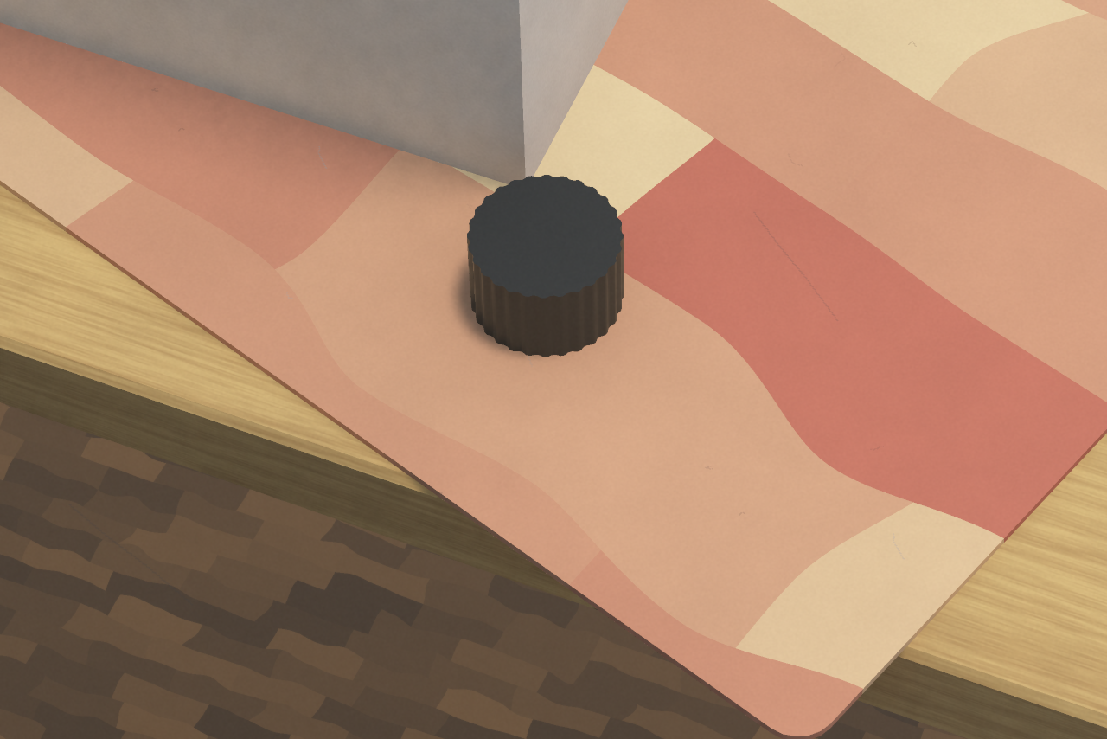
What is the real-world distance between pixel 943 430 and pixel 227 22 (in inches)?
7.79

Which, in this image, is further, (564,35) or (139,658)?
(139,658)

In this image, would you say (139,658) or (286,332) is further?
(139,658)

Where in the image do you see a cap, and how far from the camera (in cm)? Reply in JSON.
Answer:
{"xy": [546, 265], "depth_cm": 88.8}

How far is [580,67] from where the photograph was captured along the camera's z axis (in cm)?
94.3

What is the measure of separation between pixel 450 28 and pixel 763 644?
0.528 feet

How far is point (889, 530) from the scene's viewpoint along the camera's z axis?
87.1 centimetres

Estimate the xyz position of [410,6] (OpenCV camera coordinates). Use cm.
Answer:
(-3.3, -8.4, 89.3)

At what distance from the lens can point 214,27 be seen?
93.0cm

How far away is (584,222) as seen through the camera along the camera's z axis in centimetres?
89.5

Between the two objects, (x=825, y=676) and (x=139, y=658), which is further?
(x=139, y=658)

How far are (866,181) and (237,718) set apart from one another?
918mm

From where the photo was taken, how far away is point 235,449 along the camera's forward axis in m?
0.903

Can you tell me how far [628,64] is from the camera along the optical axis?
953 millimetres

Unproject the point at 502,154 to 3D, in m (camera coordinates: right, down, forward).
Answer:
(-0.012, -0.051, 0.923)

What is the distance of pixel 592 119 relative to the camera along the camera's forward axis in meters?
0.943

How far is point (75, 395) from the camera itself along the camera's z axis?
91.4 centimetres

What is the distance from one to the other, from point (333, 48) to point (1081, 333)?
0.189 metres
